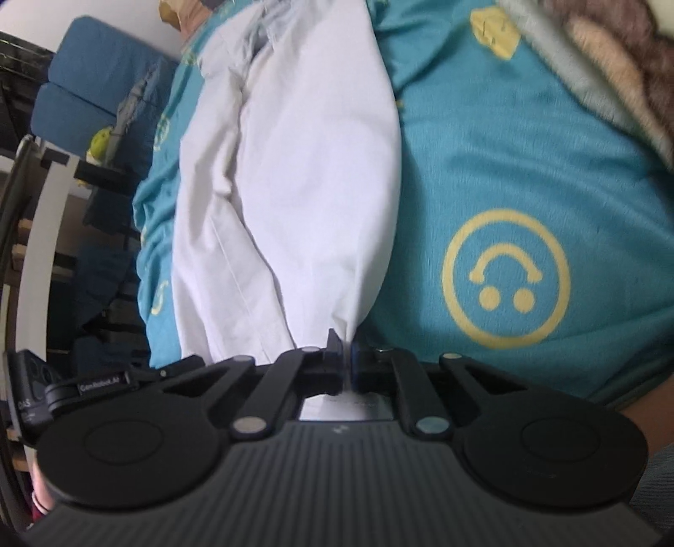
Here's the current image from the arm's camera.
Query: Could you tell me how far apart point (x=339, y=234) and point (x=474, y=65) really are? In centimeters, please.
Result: approx. 18.0 cm
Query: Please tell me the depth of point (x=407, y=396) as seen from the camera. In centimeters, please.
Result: approx. 6.8 cm
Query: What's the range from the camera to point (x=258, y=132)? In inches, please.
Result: approx. 10.6 in
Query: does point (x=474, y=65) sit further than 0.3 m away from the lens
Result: no
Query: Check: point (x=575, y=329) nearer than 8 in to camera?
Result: yes
